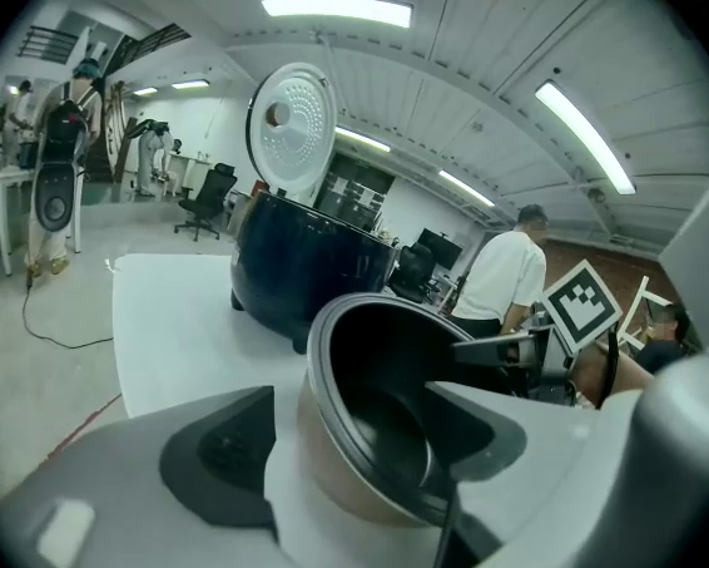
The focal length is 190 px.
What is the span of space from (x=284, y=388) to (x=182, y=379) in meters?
0.125

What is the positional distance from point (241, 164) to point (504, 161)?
13.915 feet

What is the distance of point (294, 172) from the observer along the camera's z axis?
37.9 centimetres

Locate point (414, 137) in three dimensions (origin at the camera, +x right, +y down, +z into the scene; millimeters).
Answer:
(1080, -2633, 2876)

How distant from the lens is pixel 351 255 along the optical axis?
23.8cm

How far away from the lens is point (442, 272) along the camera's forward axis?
4.953m

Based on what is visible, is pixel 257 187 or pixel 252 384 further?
pixel 257 187

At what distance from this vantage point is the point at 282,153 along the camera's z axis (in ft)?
1.037

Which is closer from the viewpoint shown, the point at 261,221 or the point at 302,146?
the point at 261,221

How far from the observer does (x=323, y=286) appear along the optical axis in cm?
23.9

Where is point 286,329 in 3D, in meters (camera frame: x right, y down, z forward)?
(-0.097, 0.064, 0.256)

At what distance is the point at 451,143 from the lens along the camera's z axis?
2500 mm

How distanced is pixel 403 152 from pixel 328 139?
4.063 m

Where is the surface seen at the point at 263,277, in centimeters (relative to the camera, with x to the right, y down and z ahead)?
(-11.8, -0.9, 23.1)

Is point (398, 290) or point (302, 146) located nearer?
point (302, 146)

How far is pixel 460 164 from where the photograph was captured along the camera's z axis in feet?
9.785

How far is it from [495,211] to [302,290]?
5149mm

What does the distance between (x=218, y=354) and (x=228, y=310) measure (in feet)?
0.351

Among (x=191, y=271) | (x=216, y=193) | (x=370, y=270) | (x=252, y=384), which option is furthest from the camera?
(x=216, y=193)

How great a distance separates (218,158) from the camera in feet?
8.890

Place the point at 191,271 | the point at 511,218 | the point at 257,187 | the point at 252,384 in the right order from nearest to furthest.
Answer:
1. the point at 252,384
2. the point at 191,271
3. the point at 257,187
4. the point at 511,218

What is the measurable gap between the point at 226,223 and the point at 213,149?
167.4 cm

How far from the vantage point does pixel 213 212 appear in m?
2.197
